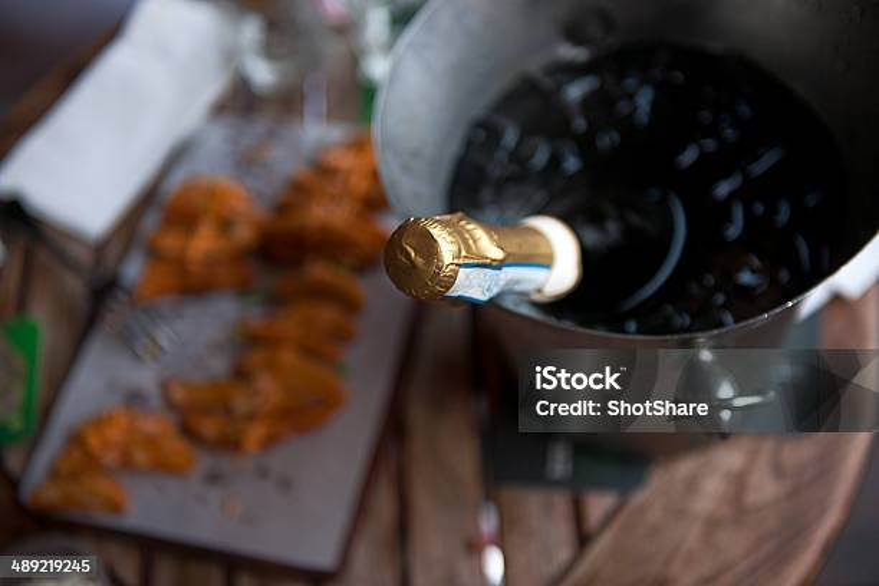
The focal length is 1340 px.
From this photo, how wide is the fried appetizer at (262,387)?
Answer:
4.4 cm
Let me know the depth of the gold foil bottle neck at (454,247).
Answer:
52.2 cm
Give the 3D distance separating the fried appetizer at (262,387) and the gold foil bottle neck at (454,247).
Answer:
40.0 cm
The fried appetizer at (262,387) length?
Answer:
11.7 cm
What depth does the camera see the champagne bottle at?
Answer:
53.7 cm
